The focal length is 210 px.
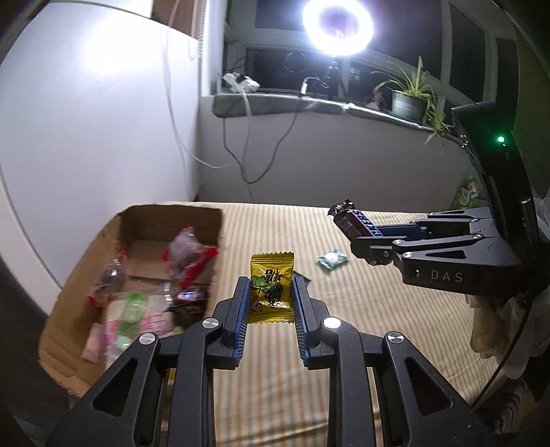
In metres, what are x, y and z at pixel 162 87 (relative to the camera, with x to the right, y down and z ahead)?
(-0.230, -0.298, 0.331)

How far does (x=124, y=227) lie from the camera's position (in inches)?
10.47

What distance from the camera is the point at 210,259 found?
8.26 inches

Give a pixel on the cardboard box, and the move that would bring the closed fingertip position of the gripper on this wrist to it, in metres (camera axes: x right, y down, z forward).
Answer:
[213, 261], offset (-0.059, 0.000, 0.083)

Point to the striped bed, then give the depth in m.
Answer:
(361, 309), 0.232 m

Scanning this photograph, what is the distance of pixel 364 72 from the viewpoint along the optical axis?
102.8 centimetres

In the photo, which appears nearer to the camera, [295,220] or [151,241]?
[151,241]

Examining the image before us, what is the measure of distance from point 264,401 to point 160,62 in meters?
0.563

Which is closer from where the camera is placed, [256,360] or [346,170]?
[256,360]

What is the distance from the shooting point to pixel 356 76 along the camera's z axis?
1.058 m

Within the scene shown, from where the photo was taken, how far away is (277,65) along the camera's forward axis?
3.615ft

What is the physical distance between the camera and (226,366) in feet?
0.212

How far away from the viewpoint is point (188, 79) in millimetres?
445

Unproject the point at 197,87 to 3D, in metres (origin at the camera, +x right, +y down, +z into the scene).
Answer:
(-0.229, -0.440, 0.525)

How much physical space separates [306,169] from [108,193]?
60.7 cm

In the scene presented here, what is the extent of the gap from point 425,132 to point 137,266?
955 millimetres

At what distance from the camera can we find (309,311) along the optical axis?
0.280 ft

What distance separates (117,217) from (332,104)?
0.649 m
